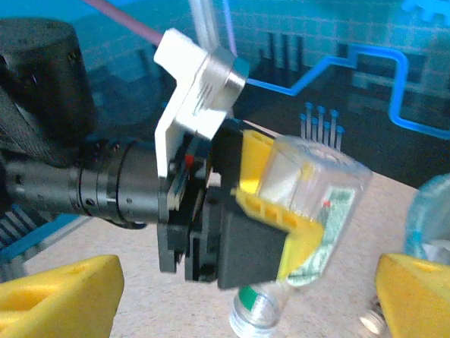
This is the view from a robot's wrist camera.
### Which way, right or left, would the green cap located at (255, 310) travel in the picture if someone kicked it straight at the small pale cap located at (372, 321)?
right

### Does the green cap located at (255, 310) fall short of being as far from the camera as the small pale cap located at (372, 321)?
yes

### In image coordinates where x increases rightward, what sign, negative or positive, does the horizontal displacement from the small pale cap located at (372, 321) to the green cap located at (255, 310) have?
negative

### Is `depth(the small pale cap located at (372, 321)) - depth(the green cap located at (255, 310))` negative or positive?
positive

